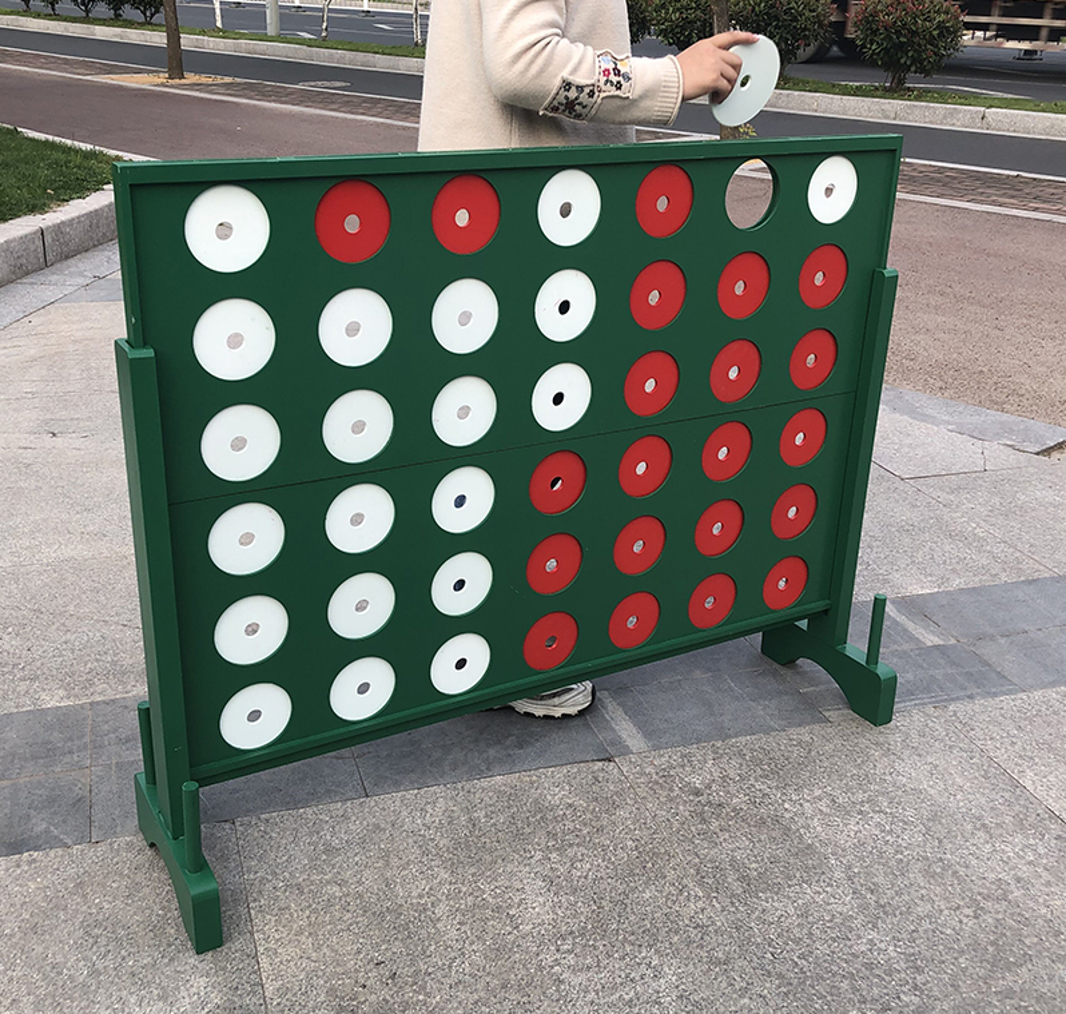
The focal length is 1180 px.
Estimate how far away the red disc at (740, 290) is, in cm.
257.0
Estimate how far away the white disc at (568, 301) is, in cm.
233.8
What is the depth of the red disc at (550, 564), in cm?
256.6
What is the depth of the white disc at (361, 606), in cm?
232.2
